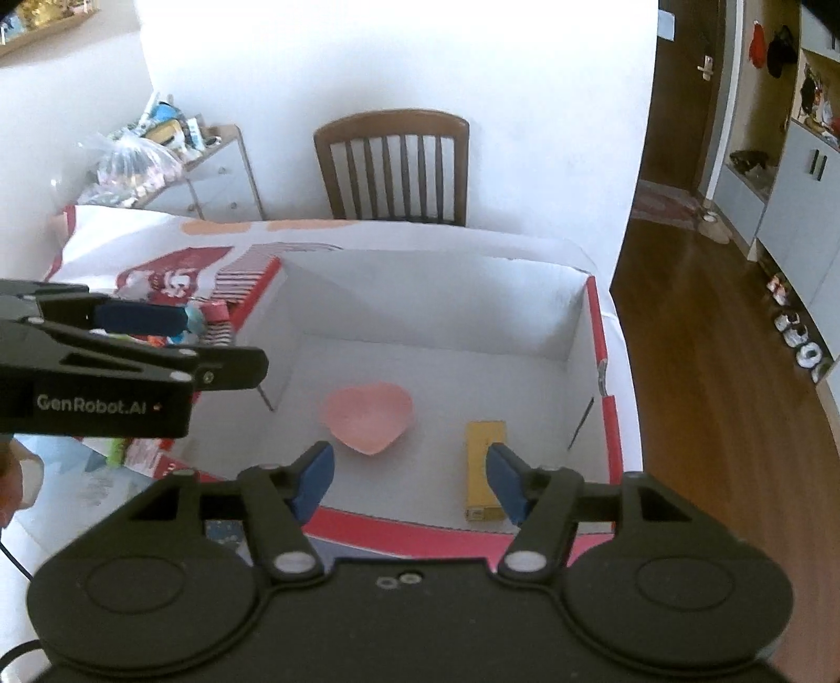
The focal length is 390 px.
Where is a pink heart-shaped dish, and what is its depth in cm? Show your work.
Position in the image: (369, 415)
Edge pixels: (326, 427), (413, 412)
Apparent size = √((413 - 326)² + (427 - 412)²) = 88 px
Physical size ≈ 7.2 cm
Depth = focal length × physical size / apparent size = 390 × 7.2 / 88 = 31.9 cm
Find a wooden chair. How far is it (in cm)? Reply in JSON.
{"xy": [393, 162], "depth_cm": 107.6}
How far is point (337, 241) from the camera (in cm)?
52.8
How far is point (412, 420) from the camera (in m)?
0.331
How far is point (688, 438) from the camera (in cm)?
105.5
